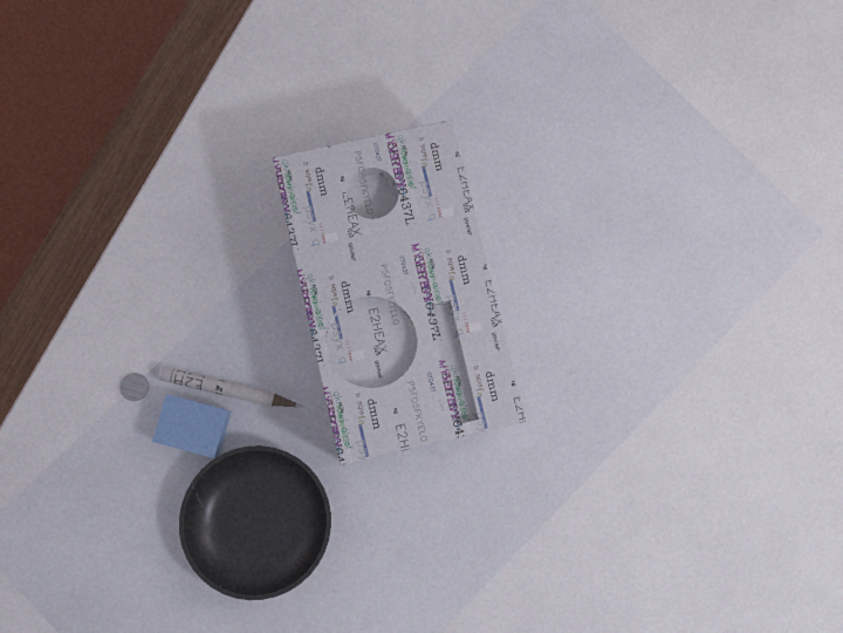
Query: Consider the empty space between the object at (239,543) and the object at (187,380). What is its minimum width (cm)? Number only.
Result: 2.8
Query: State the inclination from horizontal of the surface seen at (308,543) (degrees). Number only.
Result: 39
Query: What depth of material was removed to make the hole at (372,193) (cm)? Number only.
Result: 1.6
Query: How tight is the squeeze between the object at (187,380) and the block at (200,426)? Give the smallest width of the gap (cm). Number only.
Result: 0.7
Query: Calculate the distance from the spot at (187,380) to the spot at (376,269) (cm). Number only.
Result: 14.5
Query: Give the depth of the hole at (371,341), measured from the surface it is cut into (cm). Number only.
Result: 0.9
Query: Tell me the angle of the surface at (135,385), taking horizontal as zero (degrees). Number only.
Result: 0
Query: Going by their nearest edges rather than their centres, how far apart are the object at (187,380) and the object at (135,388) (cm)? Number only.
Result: 0.7
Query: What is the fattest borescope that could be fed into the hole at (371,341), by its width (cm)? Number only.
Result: 5.4
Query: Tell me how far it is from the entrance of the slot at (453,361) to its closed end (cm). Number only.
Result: 0.8
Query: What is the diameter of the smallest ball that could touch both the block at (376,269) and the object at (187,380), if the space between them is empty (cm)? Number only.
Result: 1.7
